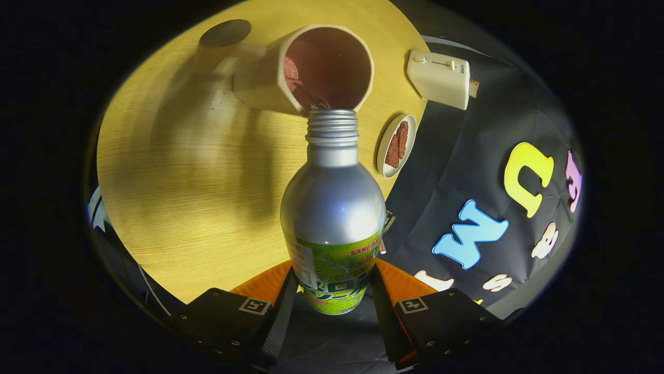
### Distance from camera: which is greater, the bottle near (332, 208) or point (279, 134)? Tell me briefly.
From the camera's viewpoint, the farther of the bottle near (332, 208) and point (279, 134) is point (279, 134).

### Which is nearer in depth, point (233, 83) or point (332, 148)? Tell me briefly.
Of point (233, 83) and point (332, 148), the camera is closer to point (332, 148).

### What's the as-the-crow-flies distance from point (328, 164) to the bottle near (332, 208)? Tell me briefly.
As the crow flies, point (328, 164) to the bottle near (332, 208) is 2.5 cm.

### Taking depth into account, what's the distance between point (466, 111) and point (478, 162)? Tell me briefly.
The distance from point (466, 111) to point (478, 162) is 25.9 cm.

